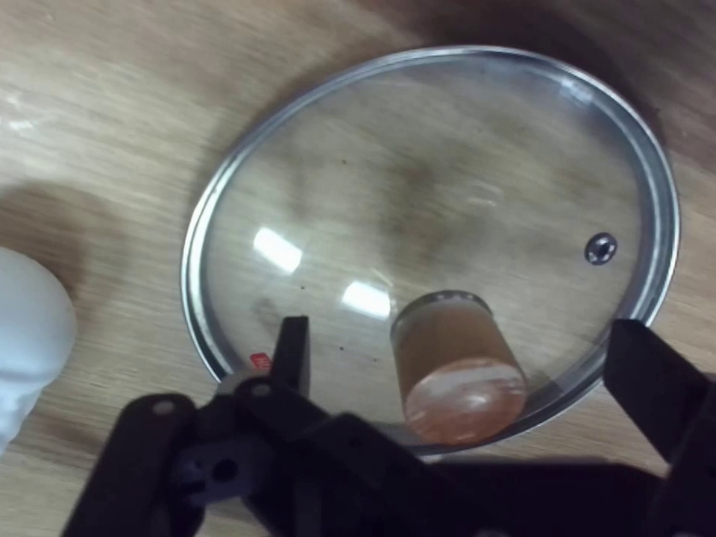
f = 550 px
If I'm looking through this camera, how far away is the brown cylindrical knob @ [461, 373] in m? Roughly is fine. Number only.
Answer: 0.17
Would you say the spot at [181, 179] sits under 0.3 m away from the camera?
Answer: Yes
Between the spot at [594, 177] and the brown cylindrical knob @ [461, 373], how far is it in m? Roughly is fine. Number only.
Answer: 0.09
